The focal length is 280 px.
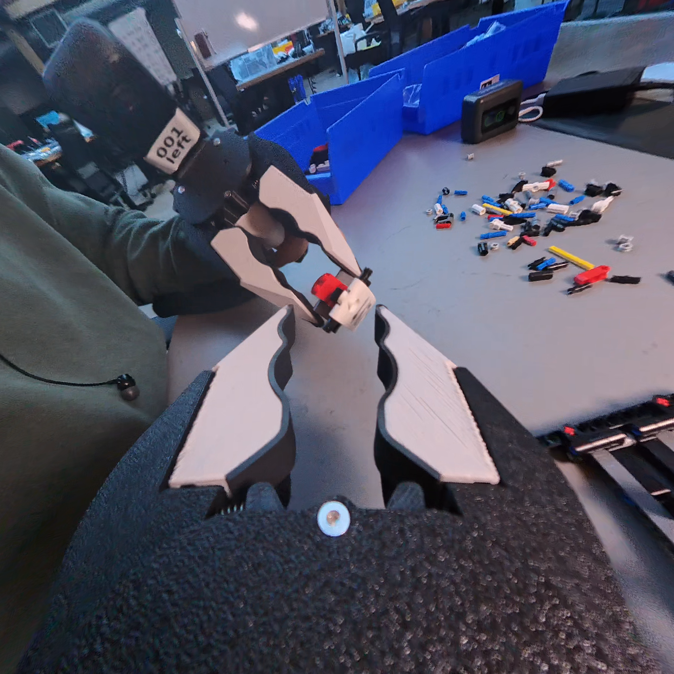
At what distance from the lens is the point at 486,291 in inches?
9.71

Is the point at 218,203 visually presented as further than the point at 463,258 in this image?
No

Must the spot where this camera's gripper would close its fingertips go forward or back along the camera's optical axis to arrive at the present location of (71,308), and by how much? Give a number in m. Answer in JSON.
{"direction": "forward", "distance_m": 0.090}

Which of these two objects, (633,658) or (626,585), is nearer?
(633,658)

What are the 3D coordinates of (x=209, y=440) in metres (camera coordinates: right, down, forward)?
(-0.032, 0.026, 0.070)

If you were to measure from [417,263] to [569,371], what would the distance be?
168 mm

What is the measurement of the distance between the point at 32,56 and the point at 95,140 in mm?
2236

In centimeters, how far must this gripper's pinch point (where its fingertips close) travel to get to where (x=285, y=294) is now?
4.8

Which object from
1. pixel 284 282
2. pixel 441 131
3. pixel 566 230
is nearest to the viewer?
pixel 284 282

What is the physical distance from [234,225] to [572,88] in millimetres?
541

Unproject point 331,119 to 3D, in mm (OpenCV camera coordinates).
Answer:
(-11, -469, 610)

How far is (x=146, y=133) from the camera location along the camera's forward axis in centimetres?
17.1

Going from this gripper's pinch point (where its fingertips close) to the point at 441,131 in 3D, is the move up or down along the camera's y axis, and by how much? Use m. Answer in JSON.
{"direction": "up", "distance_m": 0.373}

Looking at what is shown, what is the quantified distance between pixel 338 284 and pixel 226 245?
0.301 feet

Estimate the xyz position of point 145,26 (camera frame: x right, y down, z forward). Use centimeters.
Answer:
(-110.2, -178.6, 162.5)

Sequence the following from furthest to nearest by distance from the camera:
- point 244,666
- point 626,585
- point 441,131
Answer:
point 441,131
point 626,585
point 244,666

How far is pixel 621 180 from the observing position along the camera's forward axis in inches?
11.39

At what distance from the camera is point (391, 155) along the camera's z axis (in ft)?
1.711

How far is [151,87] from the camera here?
15.6 cm

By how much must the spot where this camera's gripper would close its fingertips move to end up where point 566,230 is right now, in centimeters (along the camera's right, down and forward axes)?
(21.7, -8.6, 11.4)

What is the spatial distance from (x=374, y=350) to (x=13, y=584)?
250 mm

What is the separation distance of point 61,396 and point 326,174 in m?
0.390

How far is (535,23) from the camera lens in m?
0.472

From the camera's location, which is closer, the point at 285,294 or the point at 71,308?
the point at 285,294

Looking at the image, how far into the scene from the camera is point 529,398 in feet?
0.588

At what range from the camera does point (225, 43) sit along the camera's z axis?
1.768 m

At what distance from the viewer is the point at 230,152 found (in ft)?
0.662
